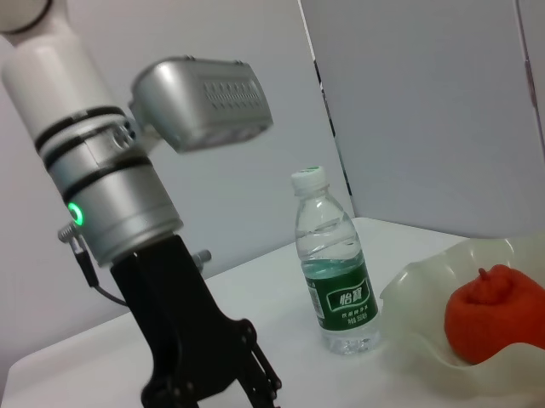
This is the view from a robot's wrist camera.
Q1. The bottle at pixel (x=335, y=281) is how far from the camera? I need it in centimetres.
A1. roughly 47.0 cm

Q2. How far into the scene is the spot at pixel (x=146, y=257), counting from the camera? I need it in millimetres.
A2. roughly 308 mm

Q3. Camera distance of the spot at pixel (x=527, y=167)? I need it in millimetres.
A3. roughly 572 mm

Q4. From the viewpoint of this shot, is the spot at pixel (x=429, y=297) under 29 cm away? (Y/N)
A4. N

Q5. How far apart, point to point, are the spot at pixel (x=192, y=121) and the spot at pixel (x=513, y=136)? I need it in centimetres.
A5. roughly 41.5 cm

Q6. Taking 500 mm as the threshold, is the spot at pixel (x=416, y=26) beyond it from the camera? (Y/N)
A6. Y

